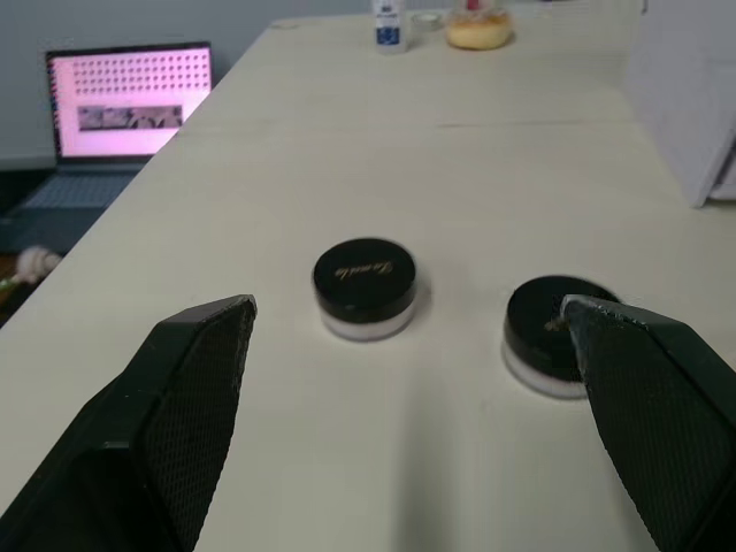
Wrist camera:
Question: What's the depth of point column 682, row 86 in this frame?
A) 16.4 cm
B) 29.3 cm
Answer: B

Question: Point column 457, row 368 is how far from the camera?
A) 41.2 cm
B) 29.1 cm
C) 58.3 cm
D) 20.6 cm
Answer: D

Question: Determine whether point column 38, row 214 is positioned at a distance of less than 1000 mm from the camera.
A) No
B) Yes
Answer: B

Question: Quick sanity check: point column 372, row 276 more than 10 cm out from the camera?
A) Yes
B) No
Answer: A

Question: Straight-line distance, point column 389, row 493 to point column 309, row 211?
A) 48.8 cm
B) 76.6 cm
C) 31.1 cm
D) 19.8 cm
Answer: D

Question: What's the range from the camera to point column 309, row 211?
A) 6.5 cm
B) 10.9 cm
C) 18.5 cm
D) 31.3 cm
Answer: D

